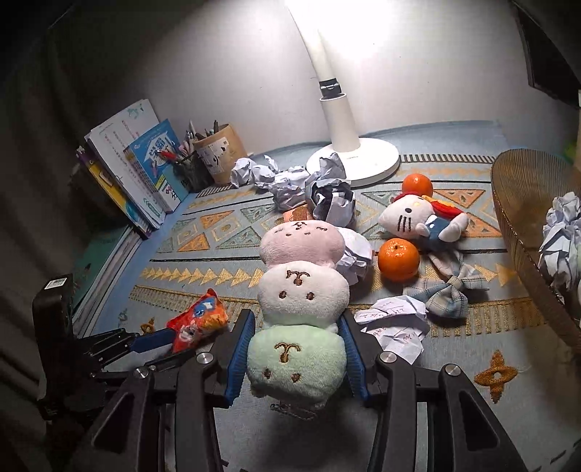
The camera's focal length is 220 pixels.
- Let me know the depth of pixel column 434, row 153. In metres, please.
- around 0.297 m
- Which is more close to camera, pixel column 434, row 378 or pixel column 301, row 121?
- pixel column 434, row 378
- Seen from the camera, which is farther off, pixel column 129, row 128 or pixel column 322, row 237?
- pixel column 129, row 128
- Please report the distance between the lens and pixel column 422, row 268. In metres, please.
- around 0.187 m
- So how far is pixel column 422, row 268 from pixel column 434, row 153 in metres?
- around 0.248 m
